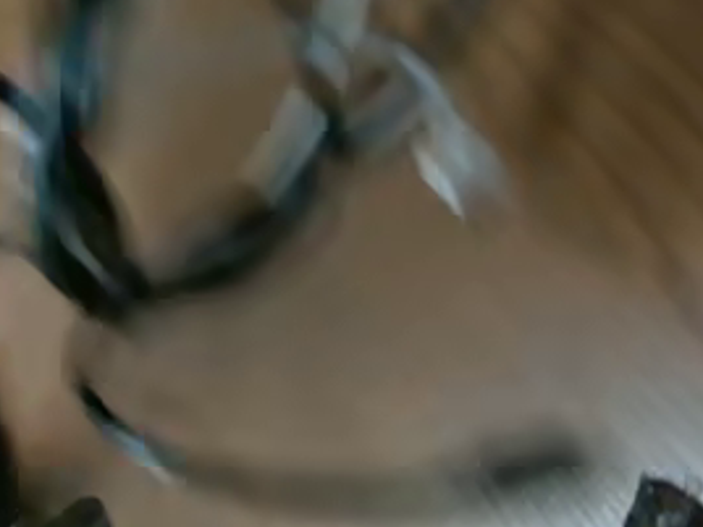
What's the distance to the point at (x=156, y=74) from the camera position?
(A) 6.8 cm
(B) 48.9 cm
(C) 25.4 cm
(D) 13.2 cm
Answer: B
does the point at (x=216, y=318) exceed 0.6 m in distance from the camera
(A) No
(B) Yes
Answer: A
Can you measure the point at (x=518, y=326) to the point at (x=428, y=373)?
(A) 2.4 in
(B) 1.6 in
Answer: B
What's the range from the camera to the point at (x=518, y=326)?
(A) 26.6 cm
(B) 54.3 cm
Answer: A
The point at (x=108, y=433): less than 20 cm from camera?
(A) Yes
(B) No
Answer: B
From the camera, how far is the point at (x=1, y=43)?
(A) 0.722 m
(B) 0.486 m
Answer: A
